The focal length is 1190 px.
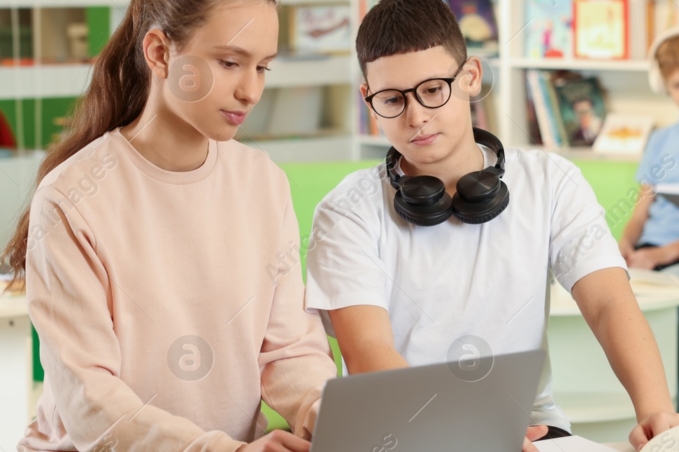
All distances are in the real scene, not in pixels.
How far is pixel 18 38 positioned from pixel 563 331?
291 cm

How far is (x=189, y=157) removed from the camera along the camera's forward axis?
1.74m

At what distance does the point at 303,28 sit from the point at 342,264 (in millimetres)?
3731

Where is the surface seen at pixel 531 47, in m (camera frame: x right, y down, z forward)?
(0.82, -0.76, 5.10)

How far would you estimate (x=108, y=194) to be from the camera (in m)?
1.65

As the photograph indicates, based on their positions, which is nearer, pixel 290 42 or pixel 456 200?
pixel 456 200

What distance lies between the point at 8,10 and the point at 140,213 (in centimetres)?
353

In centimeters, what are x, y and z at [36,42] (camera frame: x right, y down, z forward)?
(-126, -76, 494)

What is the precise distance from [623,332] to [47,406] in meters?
0.85

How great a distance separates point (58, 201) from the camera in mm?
1599

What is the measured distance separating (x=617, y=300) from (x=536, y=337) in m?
0.15

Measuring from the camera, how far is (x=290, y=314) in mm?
1792

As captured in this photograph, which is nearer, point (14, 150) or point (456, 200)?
point (456, 200)

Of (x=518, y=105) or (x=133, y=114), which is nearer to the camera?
(x=133, y=114)

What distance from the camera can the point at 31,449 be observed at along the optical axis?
1672 millimetres

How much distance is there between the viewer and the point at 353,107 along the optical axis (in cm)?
560

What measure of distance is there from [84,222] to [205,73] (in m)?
0.26

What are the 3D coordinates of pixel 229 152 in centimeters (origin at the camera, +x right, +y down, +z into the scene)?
(-17, -11, 181)

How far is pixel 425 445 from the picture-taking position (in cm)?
130

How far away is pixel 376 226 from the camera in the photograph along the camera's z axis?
1.89 meters

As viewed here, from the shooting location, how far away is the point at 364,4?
5.46m
